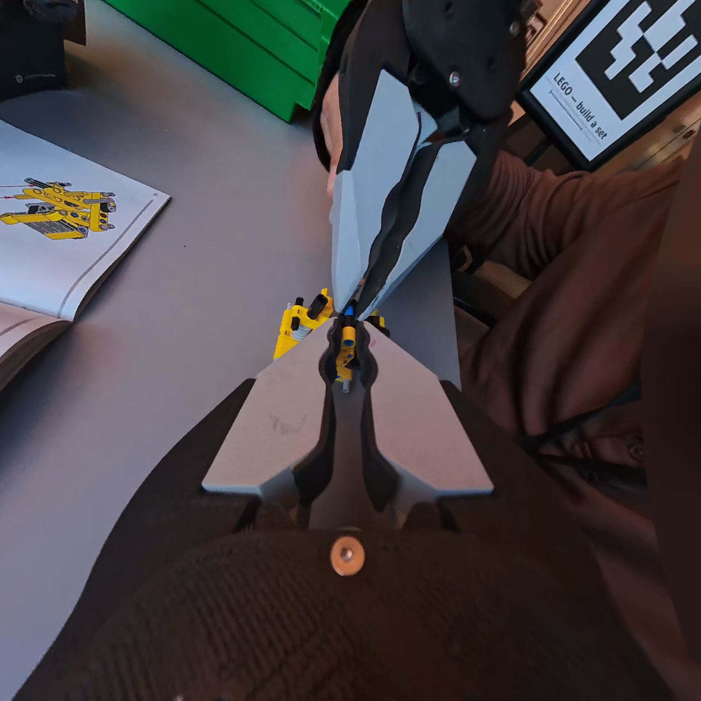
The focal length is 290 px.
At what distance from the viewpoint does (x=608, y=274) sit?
0.266 metres

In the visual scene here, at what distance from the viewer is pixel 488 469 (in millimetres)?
68

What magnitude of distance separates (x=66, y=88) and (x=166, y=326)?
0.708 feet

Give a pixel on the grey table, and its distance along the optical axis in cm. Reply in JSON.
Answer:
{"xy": [212, 235], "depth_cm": 21.5}

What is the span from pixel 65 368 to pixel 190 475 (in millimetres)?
118

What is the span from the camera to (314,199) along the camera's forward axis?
302 millimetres

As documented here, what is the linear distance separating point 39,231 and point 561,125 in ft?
2.764

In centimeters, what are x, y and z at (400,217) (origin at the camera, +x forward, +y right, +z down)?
(15.5, 2.6, -7.0)

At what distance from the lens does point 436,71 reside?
0.127 m

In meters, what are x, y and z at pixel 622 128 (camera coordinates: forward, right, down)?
(0.579, 0.535, -0.437)

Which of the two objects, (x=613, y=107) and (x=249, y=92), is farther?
(x=613, y=107)

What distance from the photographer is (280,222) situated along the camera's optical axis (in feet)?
0.850

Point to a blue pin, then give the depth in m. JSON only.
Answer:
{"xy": [349, 311], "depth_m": 0.156}

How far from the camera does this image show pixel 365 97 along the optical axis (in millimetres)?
120

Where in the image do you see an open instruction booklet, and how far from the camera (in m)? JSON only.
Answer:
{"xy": [57, 242], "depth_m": 0.156}

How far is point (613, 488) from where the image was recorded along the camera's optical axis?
8.31 inches

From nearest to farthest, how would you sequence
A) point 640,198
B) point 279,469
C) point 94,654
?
point 94,654
point 279,469
point 640,198

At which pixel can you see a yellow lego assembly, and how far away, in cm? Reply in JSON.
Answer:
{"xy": [299, 326], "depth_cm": 16.6}

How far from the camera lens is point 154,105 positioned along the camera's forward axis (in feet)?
0.838

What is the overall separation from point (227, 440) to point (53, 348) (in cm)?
12.6

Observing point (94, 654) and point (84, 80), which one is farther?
point (84, 80)

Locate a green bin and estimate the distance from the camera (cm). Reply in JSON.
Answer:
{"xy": [242, 49], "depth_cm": 30.5}
